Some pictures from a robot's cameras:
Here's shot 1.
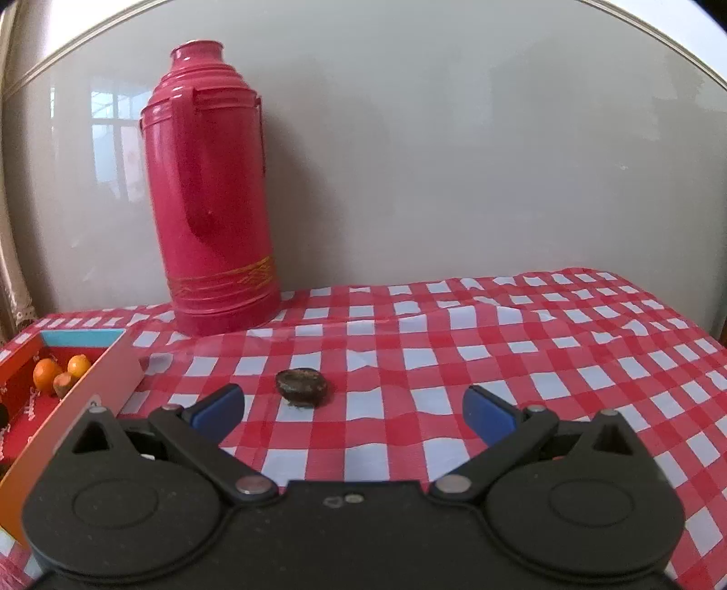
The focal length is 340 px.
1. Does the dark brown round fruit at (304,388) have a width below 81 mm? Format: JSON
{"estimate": true}
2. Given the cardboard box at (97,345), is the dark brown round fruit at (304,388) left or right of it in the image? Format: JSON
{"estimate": "right"}
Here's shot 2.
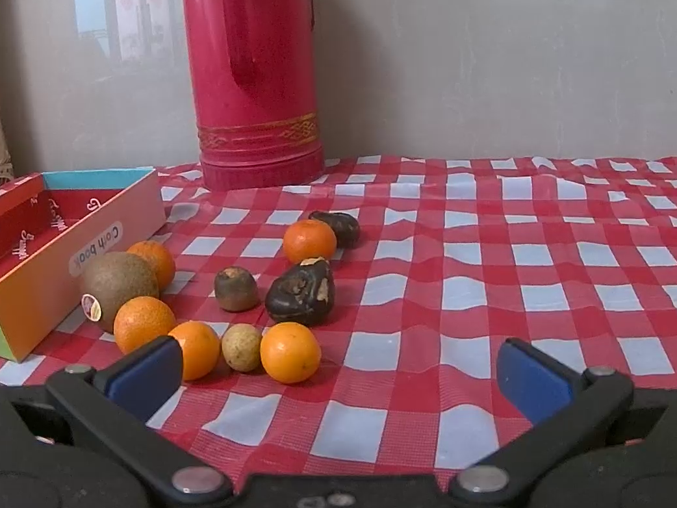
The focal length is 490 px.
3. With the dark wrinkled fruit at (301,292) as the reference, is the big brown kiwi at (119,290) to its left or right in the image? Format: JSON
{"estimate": "left"}
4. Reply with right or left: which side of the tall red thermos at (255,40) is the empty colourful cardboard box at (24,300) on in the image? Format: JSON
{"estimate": "left"}
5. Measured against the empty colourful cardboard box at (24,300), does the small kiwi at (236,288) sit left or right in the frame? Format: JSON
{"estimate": "right"}
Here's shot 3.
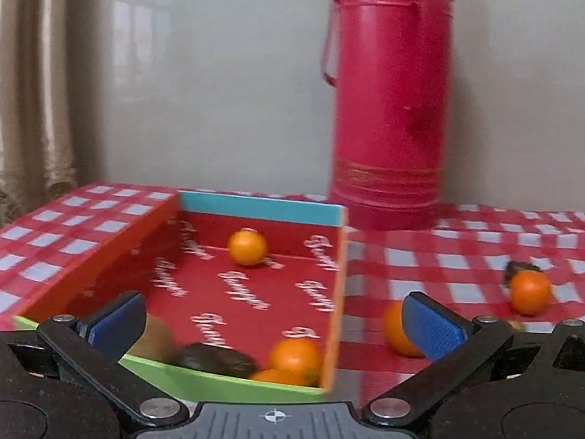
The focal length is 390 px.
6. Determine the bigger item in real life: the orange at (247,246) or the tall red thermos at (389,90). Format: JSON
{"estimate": "tall red thermos"}
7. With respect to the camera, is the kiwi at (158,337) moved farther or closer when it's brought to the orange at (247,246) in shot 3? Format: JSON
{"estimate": "farther"}
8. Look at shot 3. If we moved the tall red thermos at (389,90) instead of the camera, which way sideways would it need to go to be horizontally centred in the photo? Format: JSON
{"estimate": "left"}
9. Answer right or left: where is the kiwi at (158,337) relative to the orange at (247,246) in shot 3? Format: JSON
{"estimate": "left"}
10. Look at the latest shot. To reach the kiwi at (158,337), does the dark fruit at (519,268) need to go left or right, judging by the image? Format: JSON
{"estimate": "left"}
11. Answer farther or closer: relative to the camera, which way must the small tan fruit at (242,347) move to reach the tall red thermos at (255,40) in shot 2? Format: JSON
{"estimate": "farther"}
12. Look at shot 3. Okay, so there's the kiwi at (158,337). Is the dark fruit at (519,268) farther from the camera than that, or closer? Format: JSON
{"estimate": "farther"}
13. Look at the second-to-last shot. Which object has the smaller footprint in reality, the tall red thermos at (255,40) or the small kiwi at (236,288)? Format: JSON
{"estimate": "small kiwi"}
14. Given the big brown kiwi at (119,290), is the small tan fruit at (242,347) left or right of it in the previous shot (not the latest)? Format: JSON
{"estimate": "right"}
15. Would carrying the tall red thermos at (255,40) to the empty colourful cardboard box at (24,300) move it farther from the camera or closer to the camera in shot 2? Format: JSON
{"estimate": "closer"}
